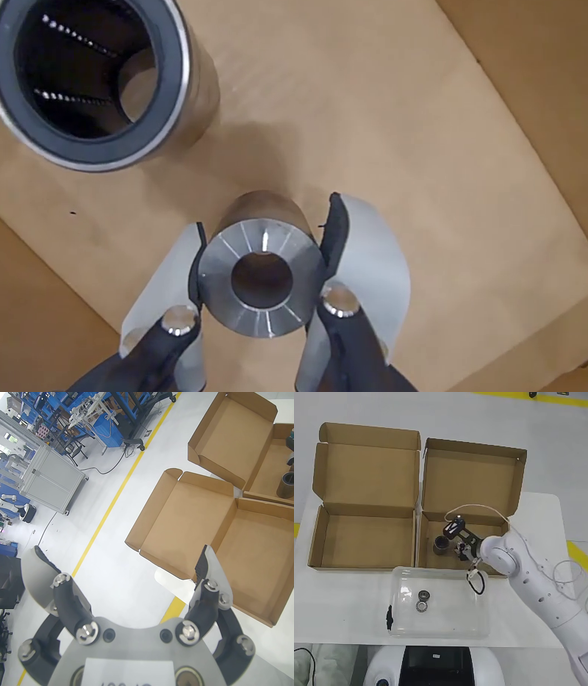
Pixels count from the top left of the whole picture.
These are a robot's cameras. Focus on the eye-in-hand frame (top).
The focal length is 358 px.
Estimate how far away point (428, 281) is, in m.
0.16
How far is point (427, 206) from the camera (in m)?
0.15
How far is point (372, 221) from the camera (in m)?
0.11
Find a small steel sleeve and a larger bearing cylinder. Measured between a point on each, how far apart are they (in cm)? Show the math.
Small steel sleeve: at (259, 285), depth ≈ 10.9 cm
Larger bearing cylinder: at (86, 57), depth ≈ 11.1 cm
Offset across the image ≈ 8.9 cm
Depth offset = 11.1 - 10.9 = 0.2 cm
Distance = √(offset across the image² + depth offset²) = √(8.9² + 0.2²) = 8.9 cm
